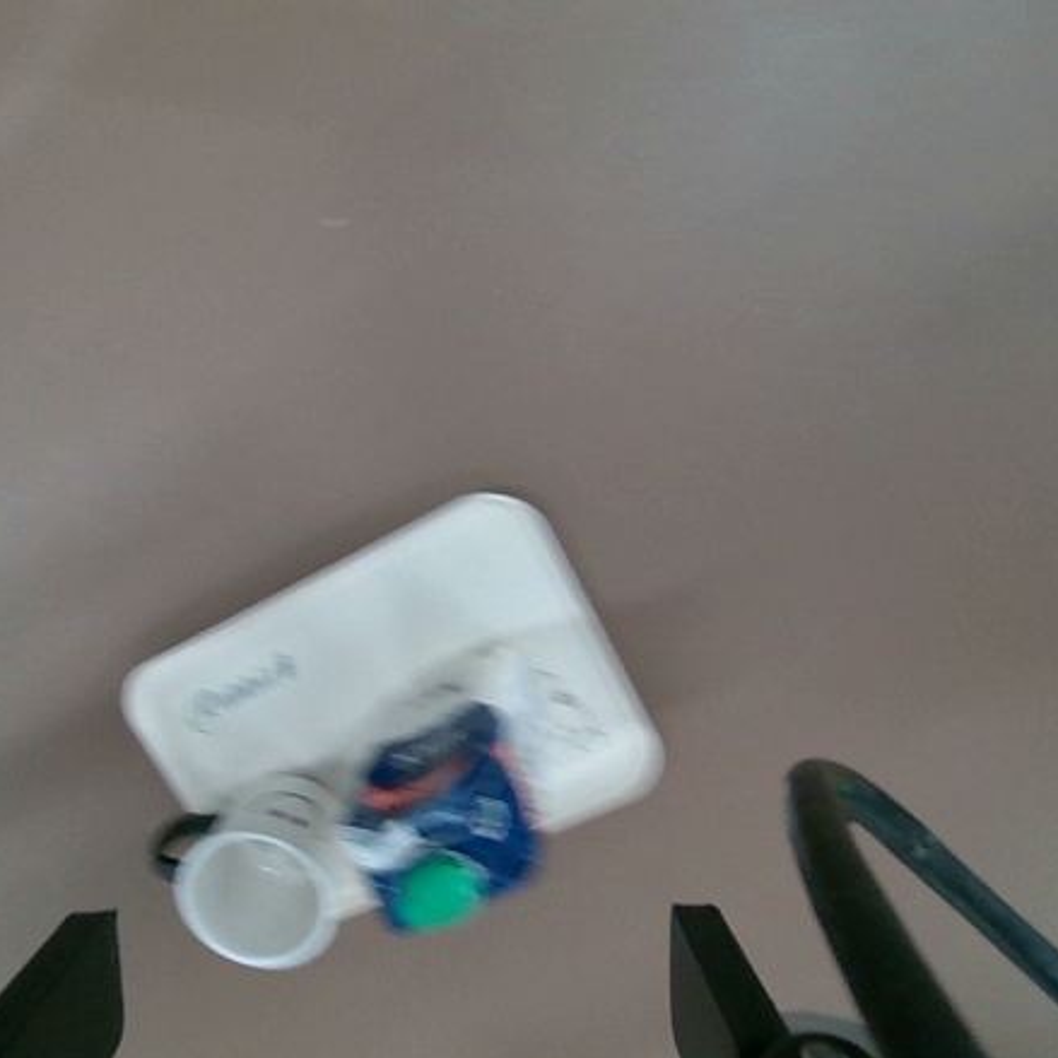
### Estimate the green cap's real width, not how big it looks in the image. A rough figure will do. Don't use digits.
four centimetres

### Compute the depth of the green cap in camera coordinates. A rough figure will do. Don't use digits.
forty-three centimetres

